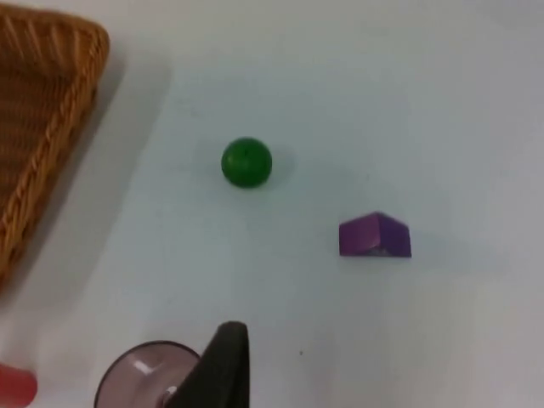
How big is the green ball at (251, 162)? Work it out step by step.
Actual size ≈ 4.3 cm
Edges: (221, 162), (271, 162)
Size in the image = 271 - 221 = 50 px
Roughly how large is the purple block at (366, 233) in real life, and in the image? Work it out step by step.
Actual size ≈ 5.8 cm
Edges: (339, 233), (409, 235)
Size in the image = √((409 - 339)² + (235 - 233)²) = 70 px
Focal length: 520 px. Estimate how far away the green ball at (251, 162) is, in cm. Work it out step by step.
Depth = focal length × actual size / size in the image = 520 × 4.3 / 50 = 44.7 cm
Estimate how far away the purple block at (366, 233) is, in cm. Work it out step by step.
Depth = focal length × actual size / size in the image = 520 × 5.8 / 70 = 43.1 cm
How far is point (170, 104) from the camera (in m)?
0.51
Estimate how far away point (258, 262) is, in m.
0.43
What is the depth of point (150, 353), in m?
0.31
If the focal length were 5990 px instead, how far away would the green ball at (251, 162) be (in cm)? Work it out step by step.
Depth = focal length × actual size / size in the image = 5990 × 4.3 / 50 = 515.1 cm
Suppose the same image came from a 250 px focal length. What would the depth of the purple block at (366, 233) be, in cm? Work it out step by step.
Depth = focal length × actual size / size in the image = 250 × 5.8 / 70 = 20.7 cm
